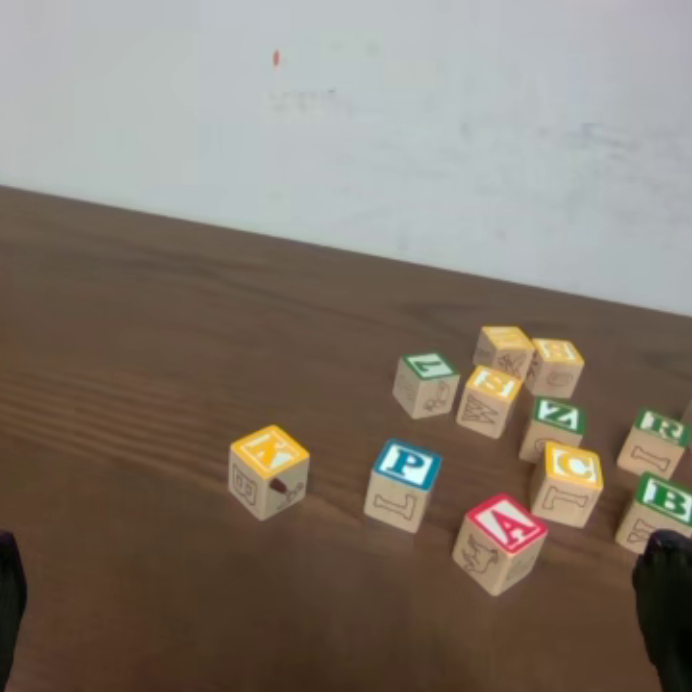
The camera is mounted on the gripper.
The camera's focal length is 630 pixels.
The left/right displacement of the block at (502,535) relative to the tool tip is 8.2 cm right.
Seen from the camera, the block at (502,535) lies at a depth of 28.7 cm.
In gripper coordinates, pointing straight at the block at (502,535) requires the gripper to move down.
